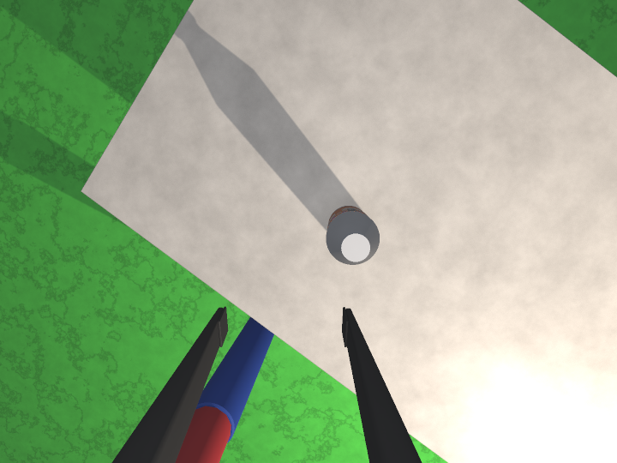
What distance separates the bottle seen at 352,241 from the camera? Report lengths in millimetres. -> 330 mm
Is it the surface at 20,443 or the surface at 479,125 that's closer to the camera? -> the surface at 479,125
Range to the surface at 293,153? Report lengths in millimetres. -> 506 mm
is the surface at 514,169 more distant from the lens than the surface at 34,57 -> no
From this vantage point, how far off is the surface at 312,10? Report lengths in millimetres. -> 474 mm
Checking: how far is the surface at 603,428 from my camera right now? Report lengths in millimetres. -> 528 mm
